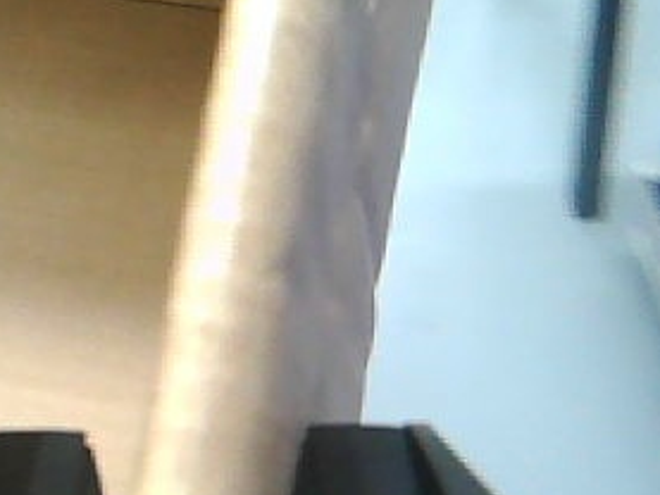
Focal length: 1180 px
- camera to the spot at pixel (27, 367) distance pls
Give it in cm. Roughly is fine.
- The camera is 30 centimetres from the spot at pixel (27, 367).
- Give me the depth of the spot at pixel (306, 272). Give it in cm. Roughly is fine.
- The depth is 11 centimetres.
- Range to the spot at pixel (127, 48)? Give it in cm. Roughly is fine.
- It's about 33 centimetres away.
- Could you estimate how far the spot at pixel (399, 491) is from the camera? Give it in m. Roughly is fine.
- Roughly 0.10 metres.
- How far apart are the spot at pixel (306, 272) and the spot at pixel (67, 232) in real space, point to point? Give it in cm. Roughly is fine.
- Best guess: 21 centimetres.
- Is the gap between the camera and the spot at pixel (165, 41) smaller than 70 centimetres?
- Yes
